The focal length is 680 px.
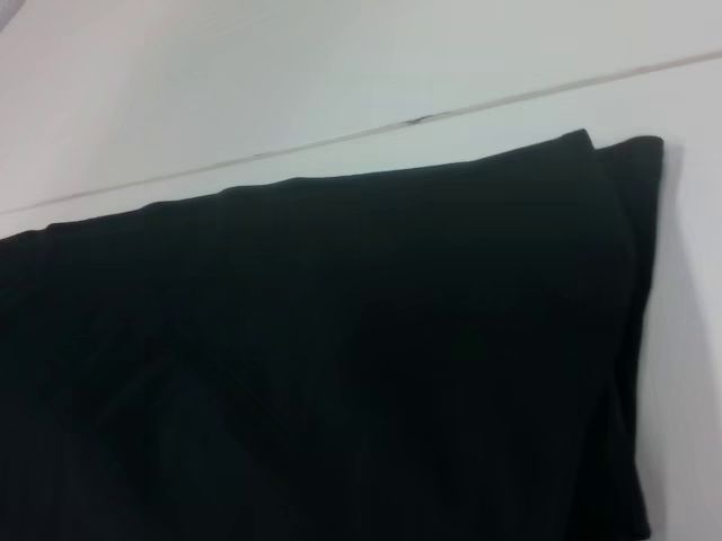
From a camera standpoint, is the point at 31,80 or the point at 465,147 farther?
the point at 31,80

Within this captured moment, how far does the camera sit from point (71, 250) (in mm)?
470

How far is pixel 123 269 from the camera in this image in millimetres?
425

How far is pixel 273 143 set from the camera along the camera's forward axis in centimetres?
43.9

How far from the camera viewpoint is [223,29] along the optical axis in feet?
1.933

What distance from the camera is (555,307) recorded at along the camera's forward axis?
26.5 cm

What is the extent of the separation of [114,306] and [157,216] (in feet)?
0.230

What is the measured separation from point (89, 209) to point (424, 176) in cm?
27.6

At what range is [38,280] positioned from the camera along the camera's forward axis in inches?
18.36

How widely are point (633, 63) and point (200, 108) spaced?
1.034ft

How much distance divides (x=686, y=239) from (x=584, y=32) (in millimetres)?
155

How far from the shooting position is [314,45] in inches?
19.51

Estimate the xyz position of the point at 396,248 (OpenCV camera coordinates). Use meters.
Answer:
(0.014, -0.011, 0.326)

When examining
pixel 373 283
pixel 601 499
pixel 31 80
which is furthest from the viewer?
pixel 31 80

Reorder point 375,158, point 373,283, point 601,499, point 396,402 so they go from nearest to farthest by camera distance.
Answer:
1. point 601,499
2. point 396,402
3. point 373,283
4. point 375,158

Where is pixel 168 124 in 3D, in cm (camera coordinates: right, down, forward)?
(-15.2, -11.3, 52.4)

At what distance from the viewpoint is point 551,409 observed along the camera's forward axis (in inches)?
9.50

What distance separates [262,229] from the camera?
38.7 cm

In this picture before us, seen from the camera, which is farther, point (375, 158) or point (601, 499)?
point (375, 158)

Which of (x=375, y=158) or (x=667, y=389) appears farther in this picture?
(x=375, y=158)

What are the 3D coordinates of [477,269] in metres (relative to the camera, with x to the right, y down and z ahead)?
(0.047, -0.001, 0.294)

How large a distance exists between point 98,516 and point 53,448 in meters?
0.062

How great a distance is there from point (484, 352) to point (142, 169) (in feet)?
1.081
